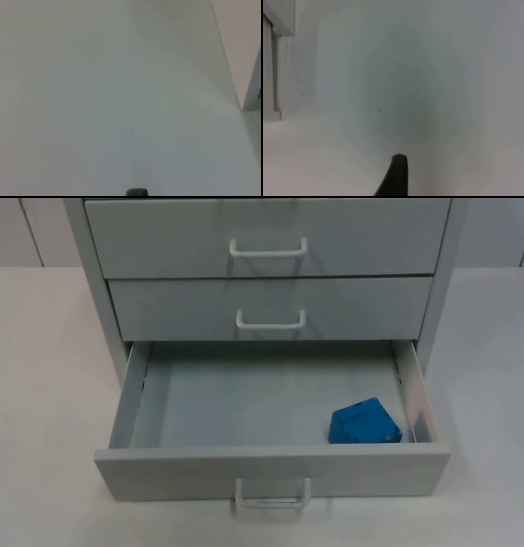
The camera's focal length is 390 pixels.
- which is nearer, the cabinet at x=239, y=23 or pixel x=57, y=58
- It's the cabinet at x=239, y=23.
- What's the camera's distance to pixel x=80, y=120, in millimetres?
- About 474 millimetres from the camera.
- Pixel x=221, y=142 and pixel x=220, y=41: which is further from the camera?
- That's pixel x=220, y=41.
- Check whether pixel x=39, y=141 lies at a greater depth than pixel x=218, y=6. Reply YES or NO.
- NO
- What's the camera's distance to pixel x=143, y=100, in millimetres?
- Depth: 485 millimetres.
